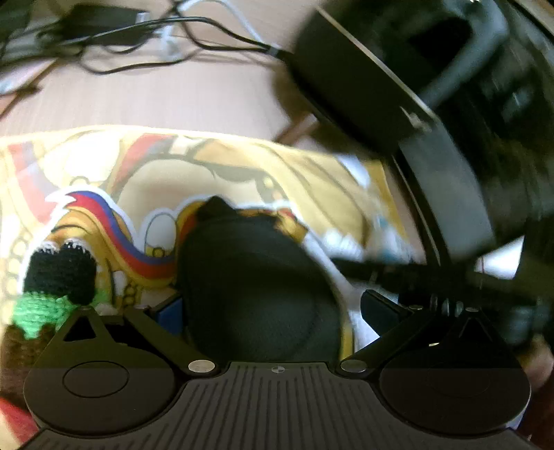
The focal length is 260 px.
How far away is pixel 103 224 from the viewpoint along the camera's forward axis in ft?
0.489

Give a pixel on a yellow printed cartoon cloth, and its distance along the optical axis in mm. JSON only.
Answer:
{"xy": [242, 165], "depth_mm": 237}

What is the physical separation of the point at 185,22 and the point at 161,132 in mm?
128

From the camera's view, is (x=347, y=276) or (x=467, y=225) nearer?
(x=347, y=276)

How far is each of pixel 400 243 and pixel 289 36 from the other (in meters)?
0.354

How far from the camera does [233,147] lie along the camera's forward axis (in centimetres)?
24.0

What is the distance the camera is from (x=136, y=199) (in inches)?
6.68

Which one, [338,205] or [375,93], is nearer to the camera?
[375,93]

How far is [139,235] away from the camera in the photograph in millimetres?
162

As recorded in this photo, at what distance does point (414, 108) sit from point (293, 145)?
0.475 ft

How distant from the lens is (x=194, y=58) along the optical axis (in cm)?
27.6

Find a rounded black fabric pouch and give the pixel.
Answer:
[256, 287]

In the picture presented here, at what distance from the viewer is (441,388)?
0.044m

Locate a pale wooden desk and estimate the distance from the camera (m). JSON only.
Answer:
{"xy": [194, 101], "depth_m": 0.244}

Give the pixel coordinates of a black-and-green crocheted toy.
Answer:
(58,277)

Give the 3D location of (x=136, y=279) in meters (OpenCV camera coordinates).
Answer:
(-0.092, 0.033, 0.149)

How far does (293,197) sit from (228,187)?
0.068 meters

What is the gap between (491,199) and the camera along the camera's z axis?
0.278 meters

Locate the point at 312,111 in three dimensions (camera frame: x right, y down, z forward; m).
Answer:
(0.037, -0.126, 0.260)

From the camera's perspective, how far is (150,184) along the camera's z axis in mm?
180

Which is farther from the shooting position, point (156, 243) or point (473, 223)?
point (473, 223)
